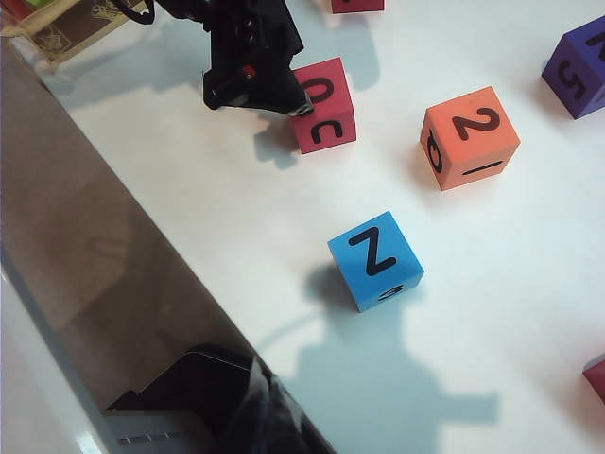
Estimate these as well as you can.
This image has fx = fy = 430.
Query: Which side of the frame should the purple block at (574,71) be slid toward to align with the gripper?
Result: Left
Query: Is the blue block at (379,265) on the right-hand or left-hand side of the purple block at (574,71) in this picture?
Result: Left
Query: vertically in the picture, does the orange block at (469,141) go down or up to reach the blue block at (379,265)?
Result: Down
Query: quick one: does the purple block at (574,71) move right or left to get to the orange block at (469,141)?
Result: Left
